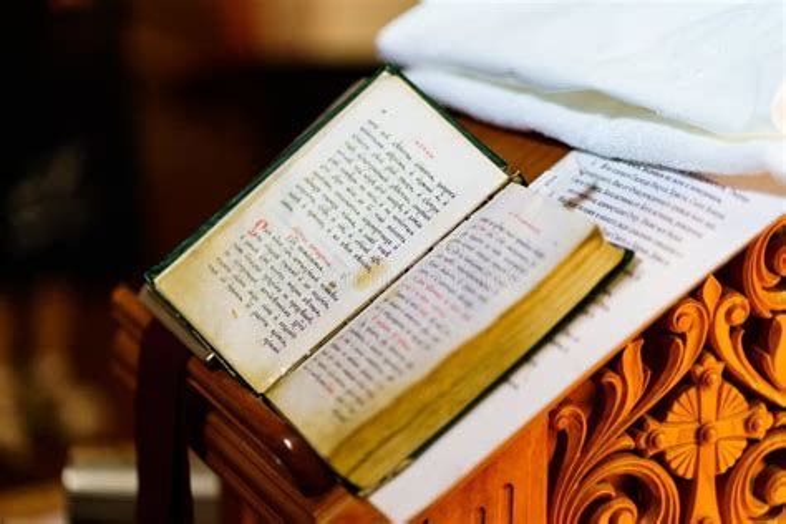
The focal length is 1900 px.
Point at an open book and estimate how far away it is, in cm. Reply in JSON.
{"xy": [378, 277], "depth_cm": 94.5}
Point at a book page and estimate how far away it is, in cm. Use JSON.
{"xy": [327, 229], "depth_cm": 97.6}
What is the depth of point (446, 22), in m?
1.15
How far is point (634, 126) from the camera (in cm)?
97.8
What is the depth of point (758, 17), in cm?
98.8
